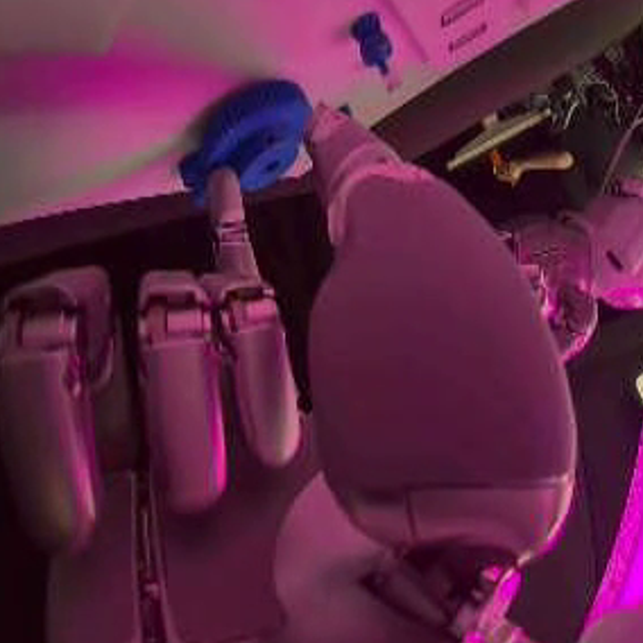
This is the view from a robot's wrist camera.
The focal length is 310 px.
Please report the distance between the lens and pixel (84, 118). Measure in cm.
8 cm.
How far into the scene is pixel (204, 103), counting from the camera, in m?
That's 0.11 m.
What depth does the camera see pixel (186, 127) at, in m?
It's about 0.12 m away.
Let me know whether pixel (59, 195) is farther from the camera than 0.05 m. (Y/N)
Y
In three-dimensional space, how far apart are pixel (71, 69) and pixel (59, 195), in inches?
Somewhere around 3 in.
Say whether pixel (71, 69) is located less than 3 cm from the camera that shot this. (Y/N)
N
